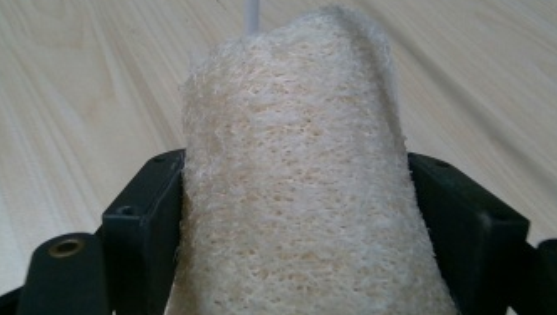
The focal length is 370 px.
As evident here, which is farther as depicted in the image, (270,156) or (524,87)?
(524,87)

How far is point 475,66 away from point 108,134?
22.1cm

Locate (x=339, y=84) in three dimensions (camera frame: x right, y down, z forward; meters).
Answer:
(0.013, -0.016, 0.081)

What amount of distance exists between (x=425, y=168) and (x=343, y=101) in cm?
2.8

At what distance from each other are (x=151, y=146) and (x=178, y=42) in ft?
0.241

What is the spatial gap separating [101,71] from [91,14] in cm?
5.0

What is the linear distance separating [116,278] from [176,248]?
0.054ft

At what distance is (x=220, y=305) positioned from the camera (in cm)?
6.7

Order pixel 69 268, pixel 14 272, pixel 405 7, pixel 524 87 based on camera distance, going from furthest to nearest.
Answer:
1. pixel 405 7
2. pixel 524 87
3. pixel 14 272
4. pixel 69 268

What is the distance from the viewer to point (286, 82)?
8.0cm

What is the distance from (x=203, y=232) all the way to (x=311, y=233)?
23mm

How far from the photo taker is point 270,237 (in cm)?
6.9

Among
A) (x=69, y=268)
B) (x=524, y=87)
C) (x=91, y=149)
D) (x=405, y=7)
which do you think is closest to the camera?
(x=69, y=268)

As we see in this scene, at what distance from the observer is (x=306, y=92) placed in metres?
0.079

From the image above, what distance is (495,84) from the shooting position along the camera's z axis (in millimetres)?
225

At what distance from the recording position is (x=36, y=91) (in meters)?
0.199

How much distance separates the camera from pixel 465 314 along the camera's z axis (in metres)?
0.074

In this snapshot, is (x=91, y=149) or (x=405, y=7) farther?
(x=405, y=7)

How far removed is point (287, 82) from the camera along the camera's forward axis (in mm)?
80

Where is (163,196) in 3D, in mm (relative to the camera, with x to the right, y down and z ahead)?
(-24, 8, 75)

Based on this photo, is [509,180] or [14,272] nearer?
[14,272]

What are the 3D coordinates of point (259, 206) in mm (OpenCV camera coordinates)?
(-4, 10, 72)

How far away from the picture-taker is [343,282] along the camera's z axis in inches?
2.55
